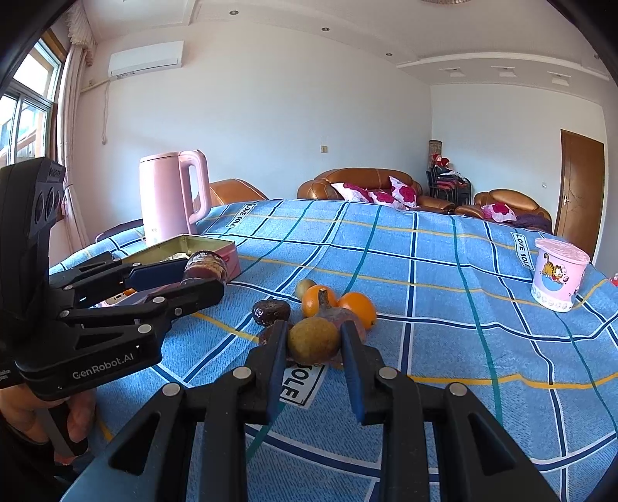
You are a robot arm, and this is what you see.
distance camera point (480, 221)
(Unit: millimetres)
It's 388mm away.

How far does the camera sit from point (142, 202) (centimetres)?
43.9cm or so.

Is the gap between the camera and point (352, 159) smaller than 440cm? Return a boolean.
True

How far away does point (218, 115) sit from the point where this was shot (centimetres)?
About 194.7cm.

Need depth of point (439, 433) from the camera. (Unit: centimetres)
About 5.4cm.

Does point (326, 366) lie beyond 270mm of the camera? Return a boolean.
False

